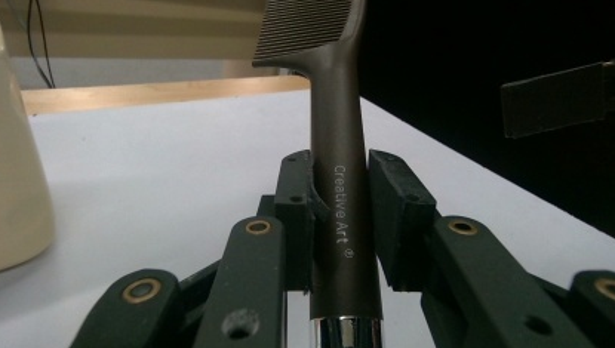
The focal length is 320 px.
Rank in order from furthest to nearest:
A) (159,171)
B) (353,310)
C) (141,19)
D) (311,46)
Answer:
(141,19) > (159,171) > (311,46) > (353,310)

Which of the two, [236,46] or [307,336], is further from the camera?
[236,46]

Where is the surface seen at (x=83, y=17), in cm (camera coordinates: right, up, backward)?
(-84.7, 59.5, -120.7)

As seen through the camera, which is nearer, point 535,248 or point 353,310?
point 353,310

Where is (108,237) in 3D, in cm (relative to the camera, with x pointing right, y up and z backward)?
(-12.1, -3.9, -19.4)

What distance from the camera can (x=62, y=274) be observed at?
0.552 ft

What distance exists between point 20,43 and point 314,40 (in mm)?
1497

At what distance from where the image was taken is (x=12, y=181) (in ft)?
0.454

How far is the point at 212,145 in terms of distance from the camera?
30.1 centimetres

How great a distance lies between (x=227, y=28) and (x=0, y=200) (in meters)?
1.660

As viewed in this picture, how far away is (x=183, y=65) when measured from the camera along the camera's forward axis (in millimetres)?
1568

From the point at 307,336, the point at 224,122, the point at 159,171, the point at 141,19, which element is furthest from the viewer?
the point at 141,19

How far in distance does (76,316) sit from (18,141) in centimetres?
8.5

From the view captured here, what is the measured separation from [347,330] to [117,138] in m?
0.276

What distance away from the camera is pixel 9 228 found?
0.147m

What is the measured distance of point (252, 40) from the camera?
5.674 ft

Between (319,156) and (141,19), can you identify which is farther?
(141,19)

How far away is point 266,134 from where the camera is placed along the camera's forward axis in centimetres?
34.2

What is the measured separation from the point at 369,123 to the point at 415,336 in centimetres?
28.3

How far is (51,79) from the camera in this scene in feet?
4.132

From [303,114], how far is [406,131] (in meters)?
0.140

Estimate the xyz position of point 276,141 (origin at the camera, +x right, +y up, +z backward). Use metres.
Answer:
(-0.032, 0.034, -0.333)

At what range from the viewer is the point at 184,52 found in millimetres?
1533
